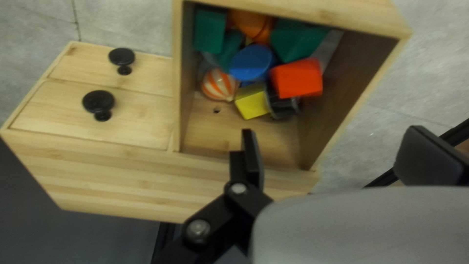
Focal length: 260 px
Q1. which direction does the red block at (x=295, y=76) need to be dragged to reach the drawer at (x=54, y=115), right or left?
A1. left

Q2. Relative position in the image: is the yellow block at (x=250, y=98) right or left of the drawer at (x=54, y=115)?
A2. right

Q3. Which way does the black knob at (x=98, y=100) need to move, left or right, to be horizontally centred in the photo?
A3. right

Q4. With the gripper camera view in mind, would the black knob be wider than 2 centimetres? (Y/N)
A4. Y

